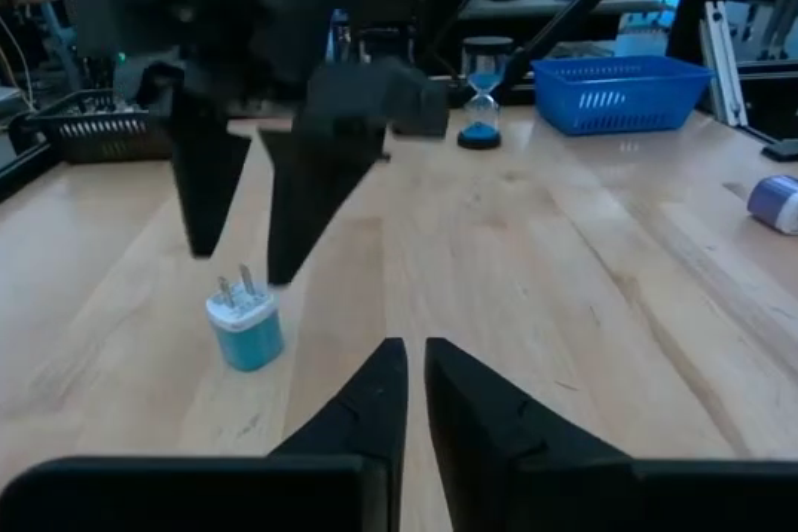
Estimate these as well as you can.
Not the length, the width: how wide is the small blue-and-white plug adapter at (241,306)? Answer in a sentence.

The small blue-and-white plug adapter at (241,306) measures 1.2in across.

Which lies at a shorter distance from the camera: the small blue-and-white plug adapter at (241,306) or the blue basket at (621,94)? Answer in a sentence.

Between the small blue-and-white plug adapter at (241,306) and the blue basket at (621,94), the one closer to the camera is the small blue-and-white plug adapter.

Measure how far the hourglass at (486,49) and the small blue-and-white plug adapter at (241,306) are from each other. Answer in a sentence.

The distance from the hourglass at (486,49) to the small blue-and-white plug adapter at (241,306) is 13.8in.

